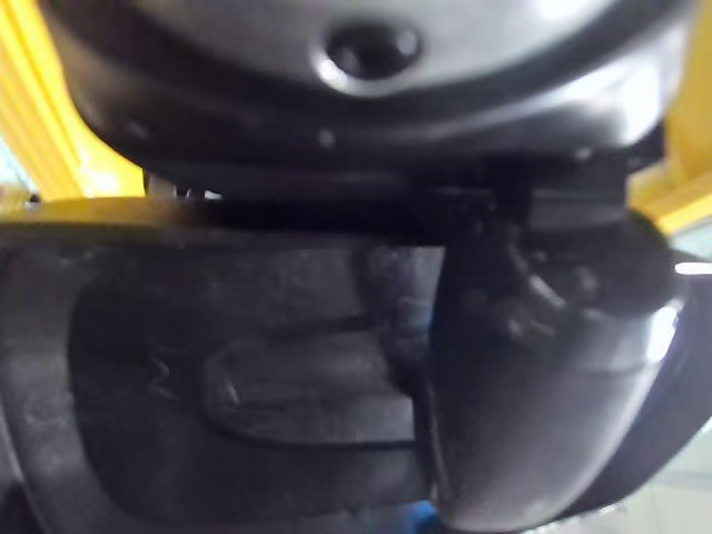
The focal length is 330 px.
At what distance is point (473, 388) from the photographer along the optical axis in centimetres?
6.0

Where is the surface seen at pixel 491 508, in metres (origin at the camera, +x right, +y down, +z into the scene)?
(0.026, 0.047, 0.071)

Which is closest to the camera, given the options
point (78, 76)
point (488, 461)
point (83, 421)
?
point (78, 76)

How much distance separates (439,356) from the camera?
68mm

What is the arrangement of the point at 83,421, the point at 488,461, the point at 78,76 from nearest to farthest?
the point at 78,76
the point at 488,461
the point at 83,421

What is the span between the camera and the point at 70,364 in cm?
8.3

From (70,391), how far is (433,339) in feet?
0.30

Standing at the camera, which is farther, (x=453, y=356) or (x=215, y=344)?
(x=215, y=344)

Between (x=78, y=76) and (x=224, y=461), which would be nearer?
(x=78, y=76)

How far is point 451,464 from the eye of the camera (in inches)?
2.78

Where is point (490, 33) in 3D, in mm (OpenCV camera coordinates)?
(14, -30, 39)

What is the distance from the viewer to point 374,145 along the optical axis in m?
0.05

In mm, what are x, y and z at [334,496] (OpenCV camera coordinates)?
(-11, 67, 105)

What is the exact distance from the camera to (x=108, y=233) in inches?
2.60

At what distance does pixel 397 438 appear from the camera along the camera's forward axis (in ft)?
0.33

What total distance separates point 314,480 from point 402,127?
0.10m

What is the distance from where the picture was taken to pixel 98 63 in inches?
1.59

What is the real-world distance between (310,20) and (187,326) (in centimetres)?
7.5

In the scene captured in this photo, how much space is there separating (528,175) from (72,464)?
0.13 m

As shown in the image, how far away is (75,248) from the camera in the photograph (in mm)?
74

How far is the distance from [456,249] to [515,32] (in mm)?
31

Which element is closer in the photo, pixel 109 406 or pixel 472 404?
pixel 472 404

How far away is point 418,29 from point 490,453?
6.9 cm
